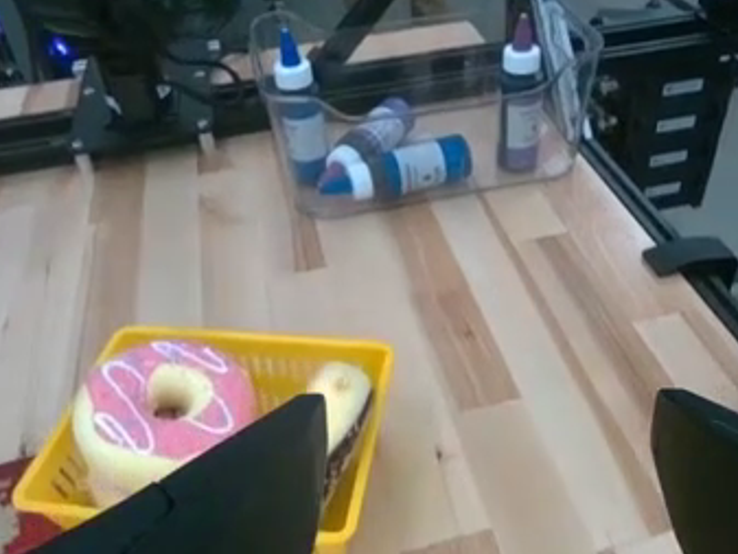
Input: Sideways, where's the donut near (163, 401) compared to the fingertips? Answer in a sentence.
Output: For the fingers to line up with the donut near (163, 401), the hand should shift 0.142 metres to the left.
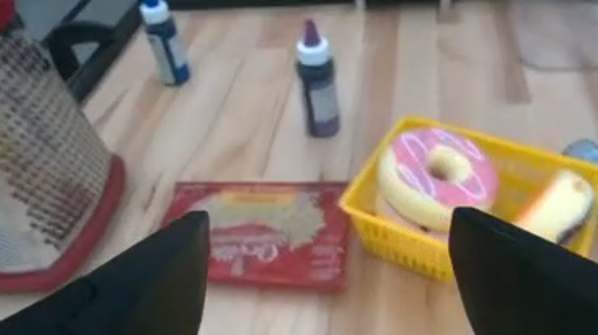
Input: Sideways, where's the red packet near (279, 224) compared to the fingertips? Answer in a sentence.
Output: For the fingers to line up with the red packet near (279, 224), the hand should shift 0.019 metres to the left.
